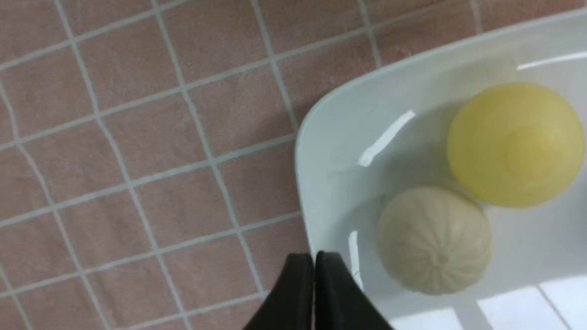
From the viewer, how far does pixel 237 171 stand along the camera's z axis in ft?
0.784

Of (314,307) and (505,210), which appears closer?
(314,307)

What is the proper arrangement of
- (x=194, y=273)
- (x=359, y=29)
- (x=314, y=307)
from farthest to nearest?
(x=194, y=273), (x=359, y=29), (x=314, y=307)

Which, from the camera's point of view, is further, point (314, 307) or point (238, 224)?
point (238, 224)

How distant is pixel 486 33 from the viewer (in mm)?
209

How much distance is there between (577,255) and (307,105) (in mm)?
156

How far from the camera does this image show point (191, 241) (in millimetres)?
249

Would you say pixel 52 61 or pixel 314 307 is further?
pixel 52 61

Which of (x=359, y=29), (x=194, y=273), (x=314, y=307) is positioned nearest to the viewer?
(x=314, y=307)

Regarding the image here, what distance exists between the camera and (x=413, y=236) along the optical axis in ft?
0.642

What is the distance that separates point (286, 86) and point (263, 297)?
11.6 centimetres

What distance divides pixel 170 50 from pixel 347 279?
0.172 meters

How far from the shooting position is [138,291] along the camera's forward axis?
0.846 ft

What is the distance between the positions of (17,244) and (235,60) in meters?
0.164

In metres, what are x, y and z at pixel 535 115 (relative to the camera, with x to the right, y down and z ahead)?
(0.099, -0.020, 0.185)

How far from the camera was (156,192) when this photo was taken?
0.245m

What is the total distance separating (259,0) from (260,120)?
0.059 meters

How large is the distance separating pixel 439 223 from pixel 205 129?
0.408 ft

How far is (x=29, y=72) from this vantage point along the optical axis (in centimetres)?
23.9

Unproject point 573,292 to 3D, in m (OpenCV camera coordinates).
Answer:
(0.144, 0.066, 0.232)

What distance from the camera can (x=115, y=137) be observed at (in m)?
0.241

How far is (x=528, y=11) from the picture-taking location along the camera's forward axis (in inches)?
8.35

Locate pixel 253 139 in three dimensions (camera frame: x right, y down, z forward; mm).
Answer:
(-21, -13, 235)
